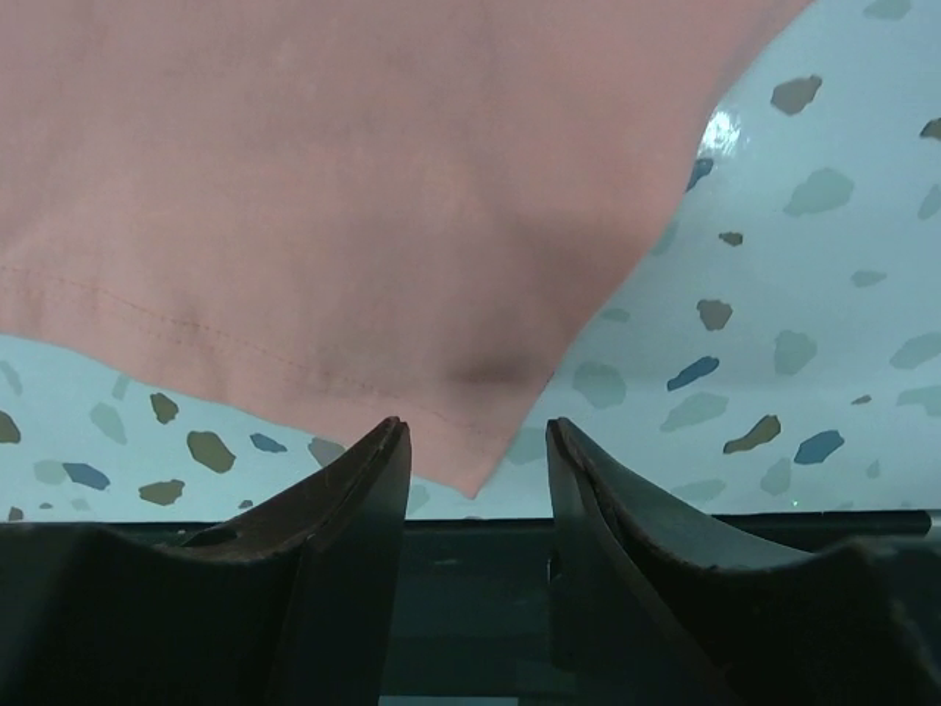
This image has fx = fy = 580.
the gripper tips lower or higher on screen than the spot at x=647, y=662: higher
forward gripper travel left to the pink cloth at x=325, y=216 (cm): 3.9
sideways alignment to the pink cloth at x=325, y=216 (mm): left by 38
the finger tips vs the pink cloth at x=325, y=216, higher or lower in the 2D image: lower
